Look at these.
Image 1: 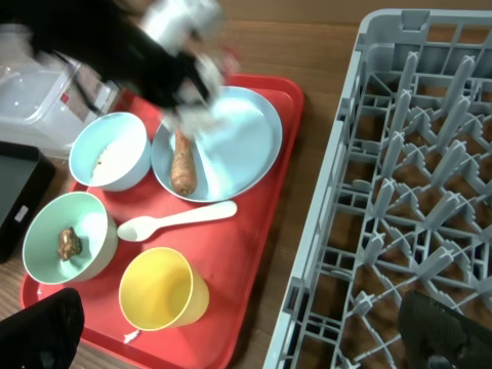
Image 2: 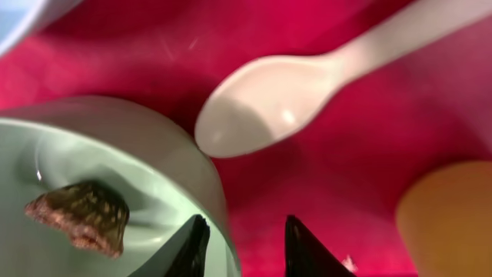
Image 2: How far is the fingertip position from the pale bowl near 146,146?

About 4.7 centimetres.

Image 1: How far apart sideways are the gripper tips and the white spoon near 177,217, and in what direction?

8.2 centimetres to the left.

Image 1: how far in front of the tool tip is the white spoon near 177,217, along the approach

About 29.3 centimetres.

